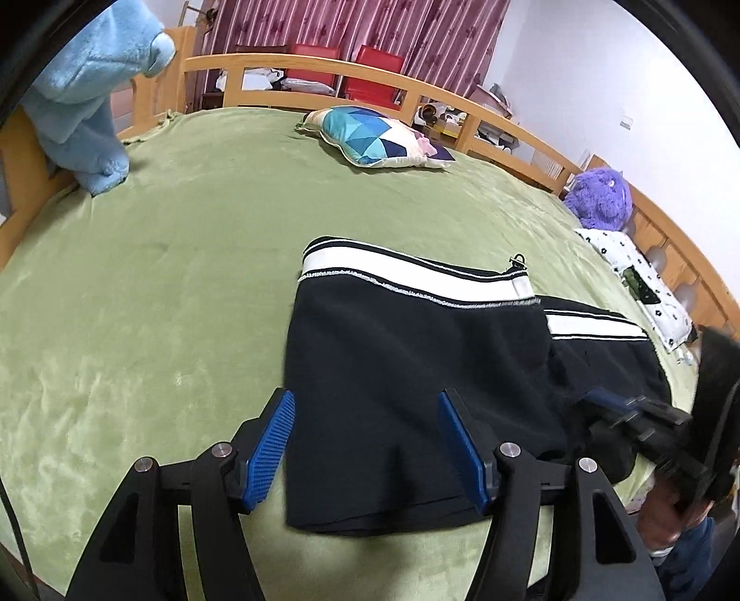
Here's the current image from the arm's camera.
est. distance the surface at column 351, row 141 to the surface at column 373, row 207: 8.9 in
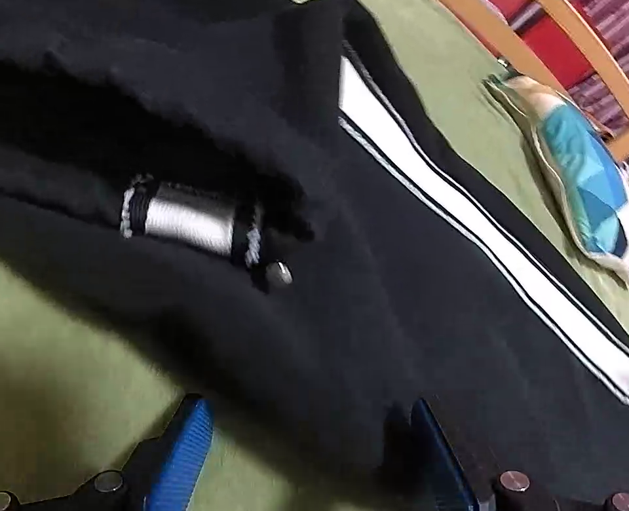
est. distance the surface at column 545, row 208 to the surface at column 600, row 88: 80.1 in
